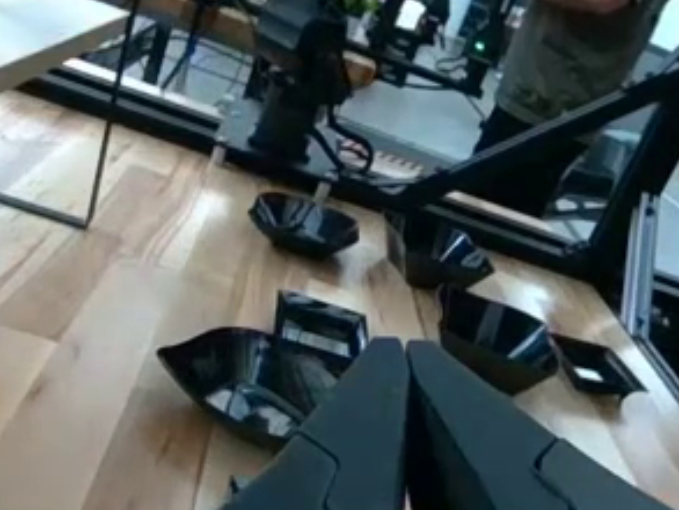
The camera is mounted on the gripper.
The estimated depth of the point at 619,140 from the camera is 87.7 cm.
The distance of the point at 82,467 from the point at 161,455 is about 3.8 cm.
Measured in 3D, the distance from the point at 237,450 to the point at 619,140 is 67.2 cm.
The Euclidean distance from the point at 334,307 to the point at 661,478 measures 24.5 cm.
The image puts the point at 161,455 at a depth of 35.4 cm.
